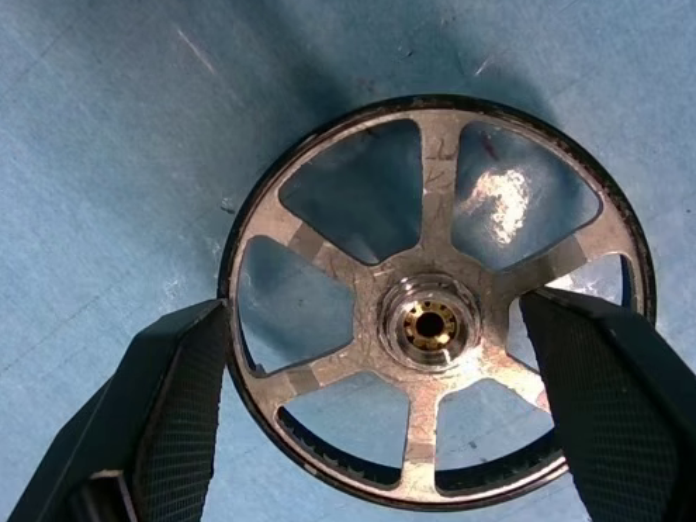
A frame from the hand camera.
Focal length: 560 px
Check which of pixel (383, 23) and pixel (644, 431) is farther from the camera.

Pixel (383, 23)

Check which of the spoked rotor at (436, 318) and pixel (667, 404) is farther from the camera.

The spoked rotor at (436, 318)

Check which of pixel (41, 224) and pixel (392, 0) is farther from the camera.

Pixel (41, 224)

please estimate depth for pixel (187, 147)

11.7 centimeters

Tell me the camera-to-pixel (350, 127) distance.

10.5 centimeters

